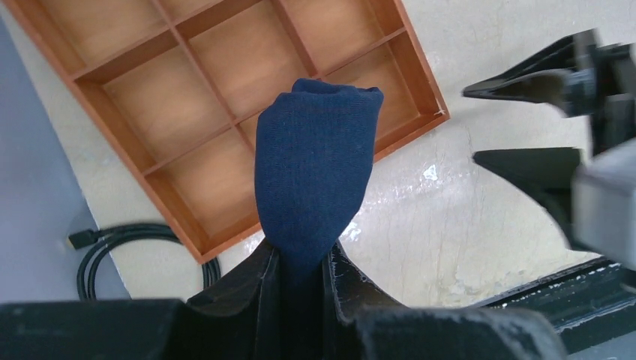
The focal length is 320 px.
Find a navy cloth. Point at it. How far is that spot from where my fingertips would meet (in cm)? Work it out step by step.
Where the fingertips would meet: at (306, 235), depth ≈ 14.8 cm
Navy cloth: at (319, 121), depth ≈ 10.9 cm
Ahead = object depth - fingertip depth = 10.9 - 14.8 = -3.9 cm
Right of the fingertips ≈ 0.6 cm
Down from the fingertips ≈ -4.4 cm
Distance = √(ahead² + right² + down²) = √((-3.9)² + 0.6² + (-4.4)²) = 5.9 cm
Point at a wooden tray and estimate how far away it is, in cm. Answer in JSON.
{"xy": [175, 67], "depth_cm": 28.8}
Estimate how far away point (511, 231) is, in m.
0.391
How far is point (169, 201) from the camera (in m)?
0.281
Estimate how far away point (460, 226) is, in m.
0.377
